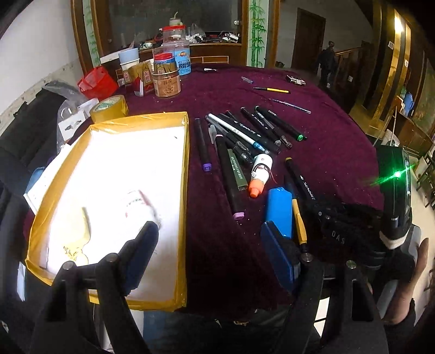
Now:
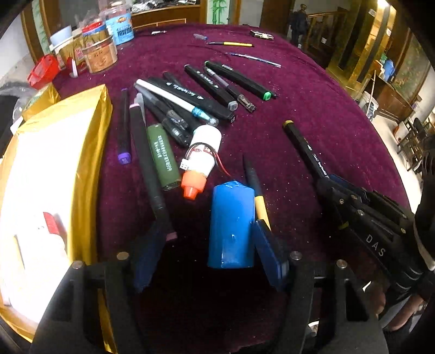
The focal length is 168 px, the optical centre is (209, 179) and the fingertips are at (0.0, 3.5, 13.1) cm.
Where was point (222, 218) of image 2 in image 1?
[275, 206]
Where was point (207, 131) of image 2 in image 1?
[265, 157]
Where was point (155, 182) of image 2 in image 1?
[232, 183]
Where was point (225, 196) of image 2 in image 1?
[276, 195]
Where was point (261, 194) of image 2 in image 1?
[295, 198]
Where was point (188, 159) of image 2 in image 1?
[255, 172]
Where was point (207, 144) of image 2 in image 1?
[265, 165]
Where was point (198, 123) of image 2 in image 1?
[257, 152]
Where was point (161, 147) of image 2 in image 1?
[234, 164]
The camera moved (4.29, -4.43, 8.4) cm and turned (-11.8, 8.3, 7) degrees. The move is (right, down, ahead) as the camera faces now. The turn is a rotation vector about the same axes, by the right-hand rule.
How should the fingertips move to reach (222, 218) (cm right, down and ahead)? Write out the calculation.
In image 1: (275, 206)
Lens distortion: small
Without the rotation = (275, 206) rotated by (11.8, -8.3, -7) degrees = (248, 164)
Disparity in y = 164 - 218 = -54 px
Pixels from centre = 164 - 179 = -15 px
Depth = (focal length * move down - pixels from centre * move ahead) / disparity = (168 * (-4.43) - (-15) * 8.4) / (-54) = (-744.24 - (-126)) / (-54) = -618.24 / (-54) = 11.4 cm
Right of the camera = (x - centre x) * depth / focal length = (222 - 209) * 11.4 / 168 = 0.9 cm
Down from the camera = (y - centre y) * depth / focal length = (218 - 179) * 11.4 / 168 = 2.6 cm
Offset = (right, down, depth) - fingertips = (0.9, 2.6, 11.4) - (0.0, 3.5, 13.1) = (0.9, -0.9, -1.7) cm
Would the fingertips close on that exact spot? maybe
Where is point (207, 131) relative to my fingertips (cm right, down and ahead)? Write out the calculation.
In image 1: (265, 157)
Lens distortion: too large to triangulate
Depth ≈ 15.0 cm
Right of the camera = (x - centre x) * depth / focal length = (207 - 209) * 15.0 / 168 = -0.2 cm
Down from the camera = (y - centre y) * depth / focal length = (131 - 179) * 15.0 / 168 = -4.3 cm
Offset = (right, down, depth) - fingertips = (-0.2, -4.3, 15.0) - (0.0, 3.5, 13.1) = (-0.2, -7.8, 1.9) cm
Would the fingertips close on that exact spot? no
